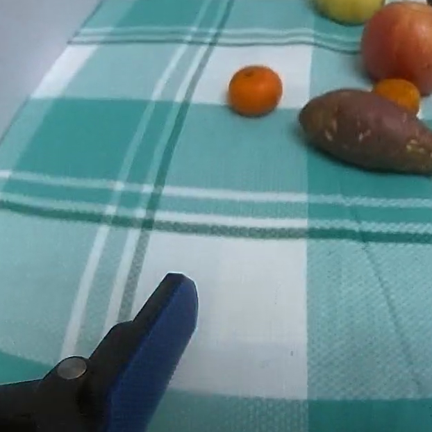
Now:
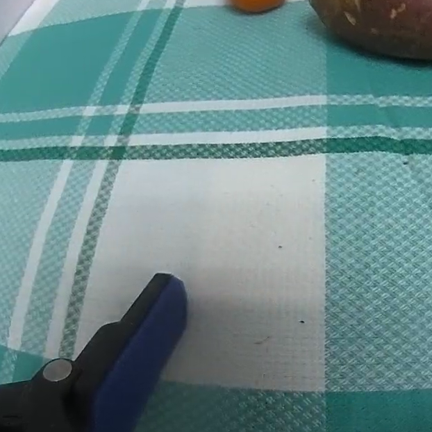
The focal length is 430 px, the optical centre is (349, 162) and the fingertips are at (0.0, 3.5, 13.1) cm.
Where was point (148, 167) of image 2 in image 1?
[173, 239]
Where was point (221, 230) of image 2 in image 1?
[229, 289]
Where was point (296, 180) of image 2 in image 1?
[285, 257]
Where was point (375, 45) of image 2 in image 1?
[345, 156]
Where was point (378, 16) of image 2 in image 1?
[349, 137]
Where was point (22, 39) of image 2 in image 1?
[45, 105]
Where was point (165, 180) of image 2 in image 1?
[186, 250]
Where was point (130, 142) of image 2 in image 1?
[156, 216]
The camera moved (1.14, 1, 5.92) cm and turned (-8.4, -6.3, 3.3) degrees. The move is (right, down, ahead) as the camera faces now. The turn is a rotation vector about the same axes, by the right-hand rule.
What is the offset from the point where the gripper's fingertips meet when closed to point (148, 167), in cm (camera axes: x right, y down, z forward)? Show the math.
Same point in image 1: (173, 239)
Lens distortion: large, but it has little effect on this depth
Corrected for the turn = (173, 239) rotated by (8.4, 6.3, -3.3) degrees = (231, 182)
Shift in x = 231 - 148 = 83 px
Pixels from centre = 231 - 349 = -118 px
Depth = (focal length * move right - pixels from centre * move ahead) / shift = (430 * 1.14 - (-118) * 5.92) / 83 = (490.2 - (-698.56)) / 83 = 1188.76 / 83 = 14.3 cm
Right of the camera: about -7.2 cm
Down from the camera: about 0.2 cm
Offset = (right, down, depth) - fingertips = (-7.2, 0.2, 14.3) - (0.0, 3.5, 13.1) = (-7.2, -3.3, 1.2) cm
Would closing now pinch that exact spot? no
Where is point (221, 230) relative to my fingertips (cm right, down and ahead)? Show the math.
Same point in image 1: (229, 289)
Lens distortion: large, but it has little effect on this depth
Corrected for the turn = (229, 289) rotated by (8.4, 6.3, -3.3) degrees = (287, 226)
Shift in x = 287 - 221 = 66 px
Pixels from centre = 287 - 349 = -62 px
Depth = (focal length * move right - pixels from centre * move ahead) / shift = (430 * 1.14 - (-62) * 5.92) / 66 = (490.2 - (-367.04)) / 66 = 857.24 / 66 = 13.0 cm
Right of the camera = (x - centre x) * depth / focal length = (221 - 349) * 13.0 / 430 = -3.9 cm
Down from the camera = (y - centre y) * depth / focal length = (230 - 162) * 13.0 / 430 = 2.1 cm
Offset = (right, down, depth) - fingertips = (-3.9, 2.1, 13.0) - (0.0, 3.5, 13.1) = (-3.9, -1.4, -0.1) cm
Would closing now pinch that exact spot? maybe
